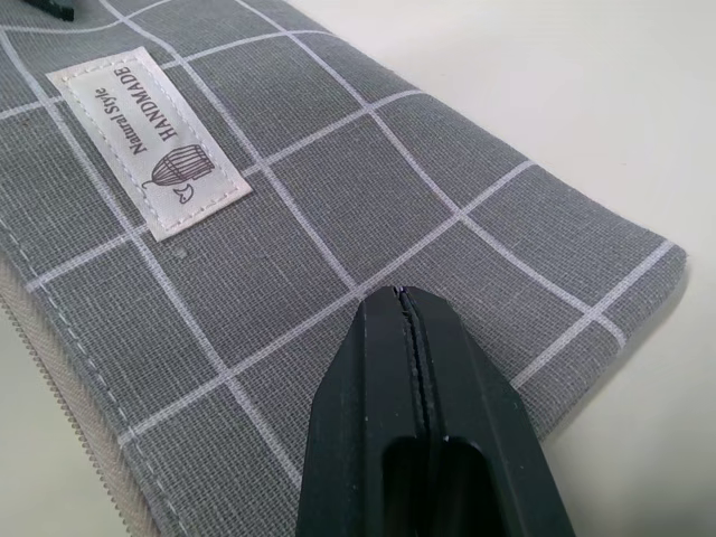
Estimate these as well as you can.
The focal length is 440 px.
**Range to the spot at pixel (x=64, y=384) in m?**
0.088 m

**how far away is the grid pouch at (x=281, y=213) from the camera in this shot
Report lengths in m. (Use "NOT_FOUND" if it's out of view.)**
0.108 m

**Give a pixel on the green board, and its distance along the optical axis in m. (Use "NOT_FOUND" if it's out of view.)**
NOT_FOUND

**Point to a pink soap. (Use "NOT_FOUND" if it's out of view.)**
NOT_FOUND

